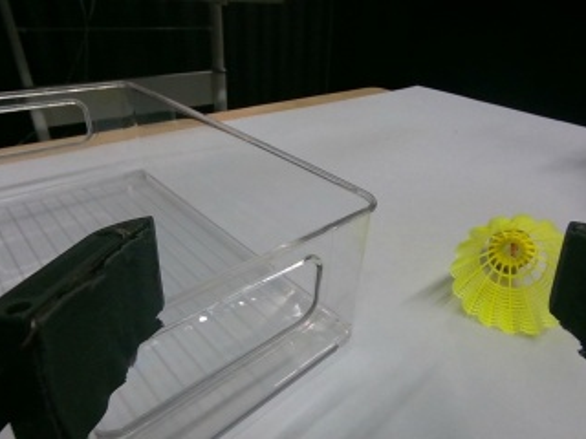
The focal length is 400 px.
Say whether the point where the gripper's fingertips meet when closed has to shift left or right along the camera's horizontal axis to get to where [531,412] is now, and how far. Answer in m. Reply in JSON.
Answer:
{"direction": "right", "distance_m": 0.087}

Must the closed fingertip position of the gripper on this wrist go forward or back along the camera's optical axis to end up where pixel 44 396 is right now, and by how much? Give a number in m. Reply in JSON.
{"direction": "back", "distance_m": 0.053}

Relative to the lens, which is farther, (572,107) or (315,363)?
(572,107)

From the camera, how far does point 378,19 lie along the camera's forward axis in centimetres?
130.7

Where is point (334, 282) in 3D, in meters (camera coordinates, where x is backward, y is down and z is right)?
(-0.165, 0.026, 0.017)

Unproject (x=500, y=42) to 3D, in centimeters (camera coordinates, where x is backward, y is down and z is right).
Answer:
(-97.1, -45.0, 53.0)

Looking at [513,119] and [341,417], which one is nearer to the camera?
[341,417]

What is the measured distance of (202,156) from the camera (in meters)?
0.264

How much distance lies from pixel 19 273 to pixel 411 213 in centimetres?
26.3

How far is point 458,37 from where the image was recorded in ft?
3.499

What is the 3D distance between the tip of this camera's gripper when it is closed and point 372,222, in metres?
0.190

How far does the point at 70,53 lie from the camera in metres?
1.235

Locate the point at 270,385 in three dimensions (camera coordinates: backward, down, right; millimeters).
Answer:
(-171, 71, -10)

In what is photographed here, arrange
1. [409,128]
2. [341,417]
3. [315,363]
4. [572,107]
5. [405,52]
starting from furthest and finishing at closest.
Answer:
[405,52] → [572,107] → [409,128] → [315,363] → [341,417]

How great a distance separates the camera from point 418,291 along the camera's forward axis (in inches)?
9.08

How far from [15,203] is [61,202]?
0.029m

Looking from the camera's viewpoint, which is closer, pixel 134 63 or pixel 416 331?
pixel 416 331

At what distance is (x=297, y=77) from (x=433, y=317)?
1461 mm

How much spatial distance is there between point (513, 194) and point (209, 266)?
0.279 meters

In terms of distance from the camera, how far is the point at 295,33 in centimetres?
145.4

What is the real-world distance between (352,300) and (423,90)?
0.597 metres

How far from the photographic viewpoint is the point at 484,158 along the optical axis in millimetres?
424

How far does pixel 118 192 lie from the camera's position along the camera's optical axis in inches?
12.36

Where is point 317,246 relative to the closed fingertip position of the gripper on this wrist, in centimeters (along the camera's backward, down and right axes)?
(-3.2, 0.3, -0.8)

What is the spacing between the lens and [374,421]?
0.161m

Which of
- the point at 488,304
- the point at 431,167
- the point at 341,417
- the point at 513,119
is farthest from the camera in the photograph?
the point at 513,119

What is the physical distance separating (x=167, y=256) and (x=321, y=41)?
1457 millimetres
